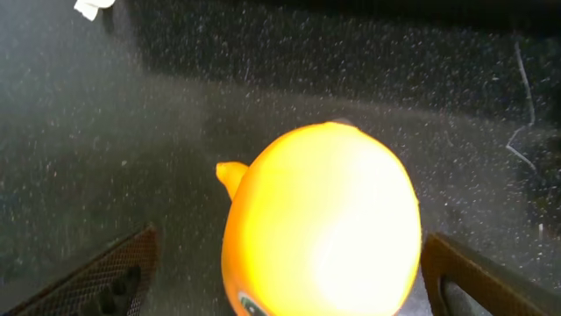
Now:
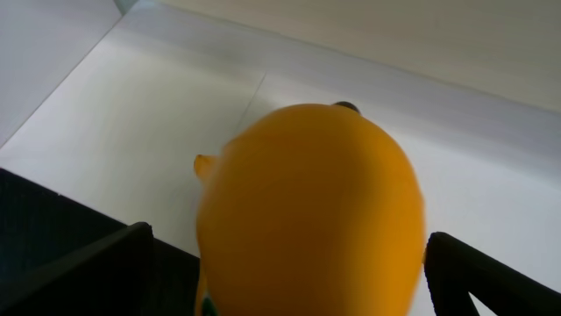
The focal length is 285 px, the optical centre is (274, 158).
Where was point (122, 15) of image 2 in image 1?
out of view
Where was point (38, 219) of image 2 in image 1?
out of view
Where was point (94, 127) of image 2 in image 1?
out of view
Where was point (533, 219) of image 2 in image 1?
out of view
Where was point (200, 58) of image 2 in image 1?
out of view
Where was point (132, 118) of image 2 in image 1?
out of view
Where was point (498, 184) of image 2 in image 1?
out of view
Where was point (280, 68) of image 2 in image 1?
out of view
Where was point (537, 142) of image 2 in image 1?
out of view
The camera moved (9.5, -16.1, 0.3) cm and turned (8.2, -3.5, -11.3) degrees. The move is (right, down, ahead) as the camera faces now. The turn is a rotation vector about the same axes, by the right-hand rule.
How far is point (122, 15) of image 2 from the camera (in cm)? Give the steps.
Same point in image 1: out of view, so can't triangulate
Depth by eye: about 27.0 cm
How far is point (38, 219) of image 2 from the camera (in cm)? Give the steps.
Same point in image 1: out of view, so can't triangulate
Depth by eye: about 20.5 cm
